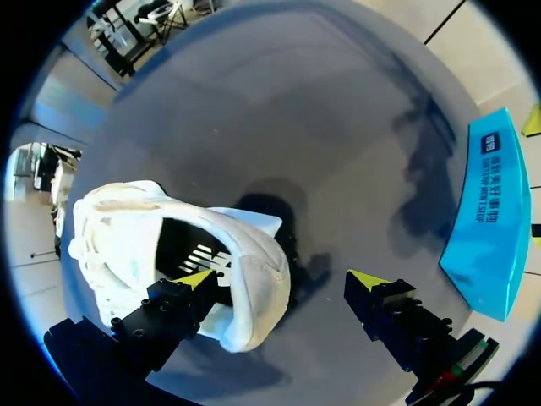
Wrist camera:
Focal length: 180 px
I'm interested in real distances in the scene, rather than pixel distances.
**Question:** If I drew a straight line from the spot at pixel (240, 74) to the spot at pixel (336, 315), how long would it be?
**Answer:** About 330 mm apart.

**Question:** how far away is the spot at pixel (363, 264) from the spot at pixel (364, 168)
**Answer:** Looks like 110 mm.

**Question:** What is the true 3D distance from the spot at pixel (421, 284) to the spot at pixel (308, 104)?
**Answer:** Somewhere around 295 mm.

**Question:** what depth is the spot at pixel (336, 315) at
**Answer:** About 178 mm from the camera.

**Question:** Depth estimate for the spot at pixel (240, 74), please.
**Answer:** The camera is 184 mm from the spot at pixel (240, 74).

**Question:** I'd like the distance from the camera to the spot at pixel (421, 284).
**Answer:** 186 mm.

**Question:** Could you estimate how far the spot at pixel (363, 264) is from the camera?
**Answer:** About 182 mm.

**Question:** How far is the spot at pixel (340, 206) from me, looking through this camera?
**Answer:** Around 183 mm.

